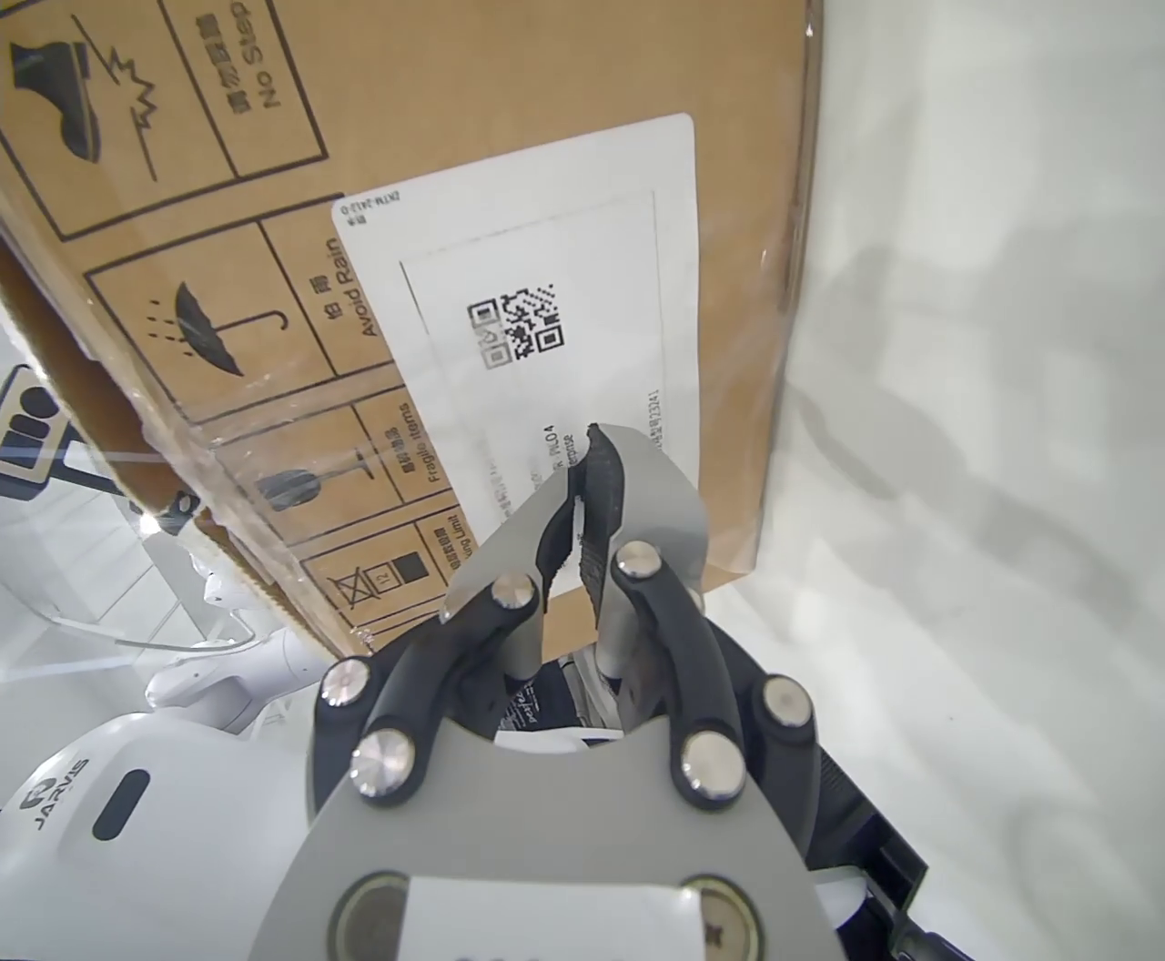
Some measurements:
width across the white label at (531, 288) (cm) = 7.6
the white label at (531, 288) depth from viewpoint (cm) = 9.4
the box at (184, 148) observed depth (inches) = 2.5
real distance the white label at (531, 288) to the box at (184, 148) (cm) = 6.2
